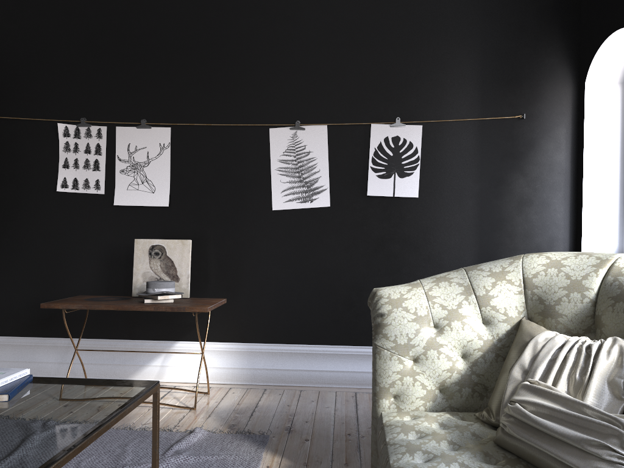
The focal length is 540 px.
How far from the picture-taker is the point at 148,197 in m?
4.39

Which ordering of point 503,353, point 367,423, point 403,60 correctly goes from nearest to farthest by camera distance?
1. point 503,353
2. point 367,423
3. point 403,60

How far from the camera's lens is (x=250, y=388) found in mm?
4236

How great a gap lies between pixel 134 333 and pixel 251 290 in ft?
3.38

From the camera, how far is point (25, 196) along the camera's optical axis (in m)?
4.47

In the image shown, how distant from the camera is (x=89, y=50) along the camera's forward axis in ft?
14.5

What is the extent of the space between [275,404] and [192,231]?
5.04ft

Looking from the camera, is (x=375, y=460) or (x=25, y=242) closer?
(x=375, y=460)

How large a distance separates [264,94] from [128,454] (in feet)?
9.24

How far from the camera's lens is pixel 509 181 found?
13.9 feet

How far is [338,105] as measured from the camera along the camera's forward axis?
4.31 m

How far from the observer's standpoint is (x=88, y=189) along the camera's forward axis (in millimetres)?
4434

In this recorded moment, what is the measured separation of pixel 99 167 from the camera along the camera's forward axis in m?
4.43

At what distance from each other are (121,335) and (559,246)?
358 cm

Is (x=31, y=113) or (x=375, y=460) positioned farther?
(x=31, y=113)

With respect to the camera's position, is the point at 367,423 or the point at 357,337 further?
the point at 357,337

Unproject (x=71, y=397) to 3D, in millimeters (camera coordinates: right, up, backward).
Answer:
(-901, -573, -2025)

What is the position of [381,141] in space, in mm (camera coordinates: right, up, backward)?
(547, 820, -4271)

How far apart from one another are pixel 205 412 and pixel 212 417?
0.42 feet

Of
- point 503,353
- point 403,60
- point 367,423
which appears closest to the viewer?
point 503,353

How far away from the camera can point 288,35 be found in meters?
4.33

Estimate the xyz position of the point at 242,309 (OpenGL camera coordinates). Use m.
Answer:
(-0.56, -0.53, -4.37)

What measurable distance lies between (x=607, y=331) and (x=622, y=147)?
254 centimetres
